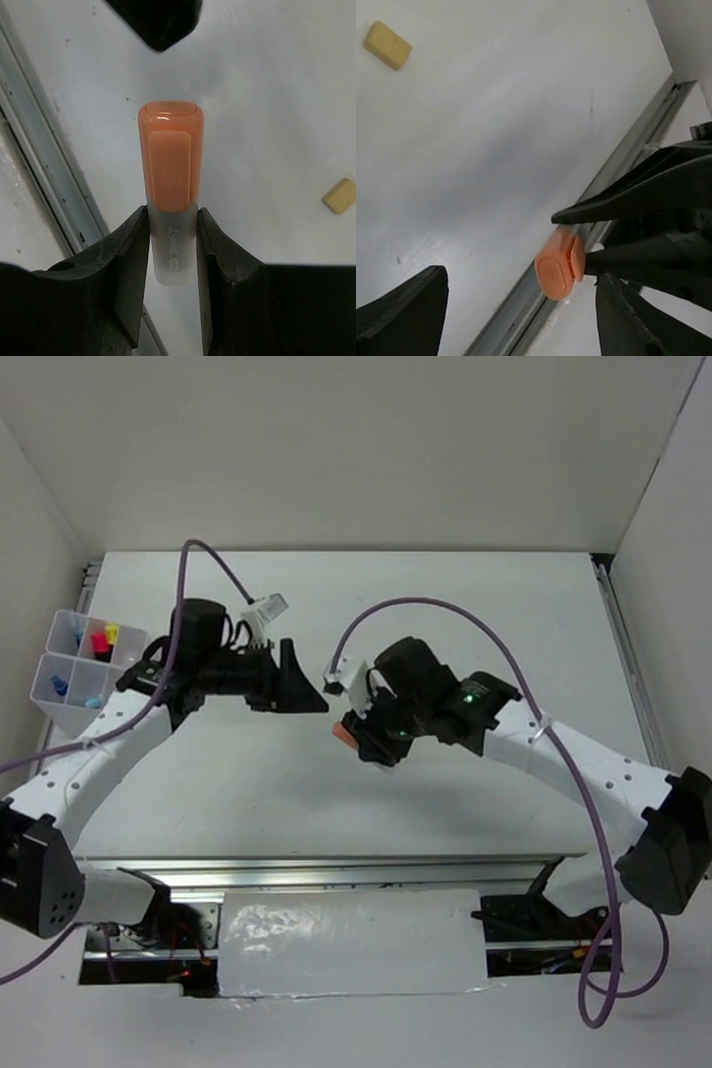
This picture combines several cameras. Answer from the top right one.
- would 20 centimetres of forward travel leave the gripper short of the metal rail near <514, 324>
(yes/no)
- no
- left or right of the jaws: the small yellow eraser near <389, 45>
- left
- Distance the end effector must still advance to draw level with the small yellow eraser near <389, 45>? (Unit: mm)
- about 245 millimetres
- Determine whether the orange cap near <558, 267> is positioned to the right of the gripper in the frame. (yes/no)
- yes
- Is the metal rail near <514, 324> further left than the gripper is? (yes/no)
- yes
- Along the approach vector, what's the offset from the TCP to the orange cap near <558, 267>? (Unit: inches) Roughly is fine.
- about 1 inch
